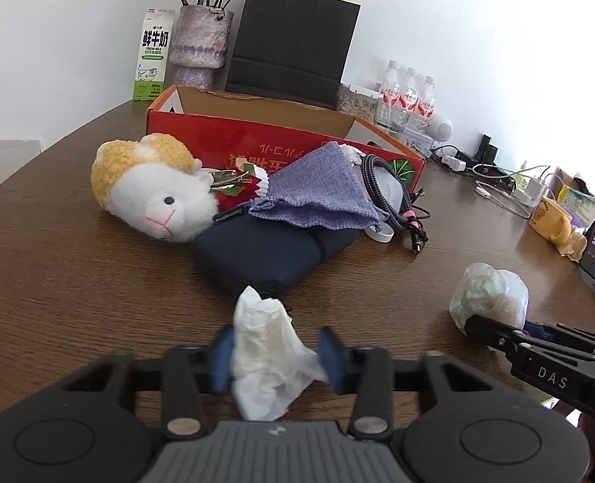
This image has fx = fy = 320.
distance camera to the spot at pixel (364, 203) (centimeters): 23.9
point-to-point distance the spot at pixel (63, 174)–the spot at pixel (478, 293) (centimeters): 41.0
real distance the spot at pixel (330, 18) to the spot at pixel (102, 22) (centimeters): 59.0
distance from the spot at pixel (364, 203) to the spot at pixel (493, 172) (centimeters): 91.6
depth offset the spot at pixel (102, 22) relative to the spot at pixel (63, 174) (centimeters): 30.1
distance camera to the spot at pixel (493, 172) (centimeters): 90.0
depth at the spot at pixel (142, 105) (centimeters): 60.2
